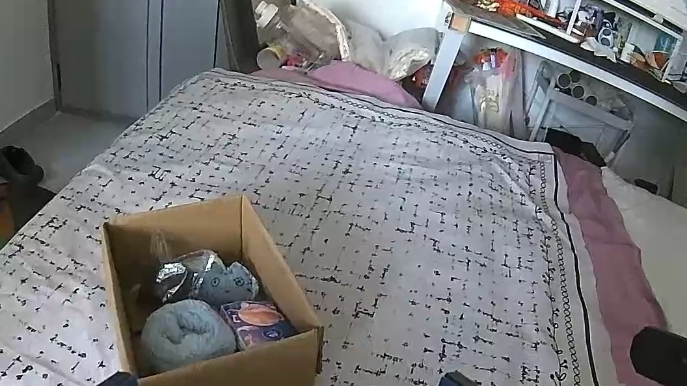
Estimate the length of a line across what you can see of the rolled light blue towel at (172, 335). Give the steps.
Real size ≈ 7.8 cm
Edges: (138, 345), (225, 322)
Apparent size = √((225 − 138)² + (345 − 322)²) = 90 px
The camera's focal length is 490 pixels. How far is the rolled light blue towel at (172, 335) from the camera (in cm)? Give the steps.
Depth = focal length × real size ÷ apparent size = 490 × 7.8 ÷ 90 = 42.5 cm
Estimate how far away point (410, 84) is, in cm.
116.2
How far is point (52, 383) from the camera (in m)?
0.415
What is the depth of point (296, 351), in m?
0.377
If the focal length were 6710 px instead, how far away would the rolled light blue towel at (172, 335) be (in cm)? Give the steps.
Depth = focal length × real size ÷ apparent size = 6710 × 7.8 ÷ 90 = 581.5 cm
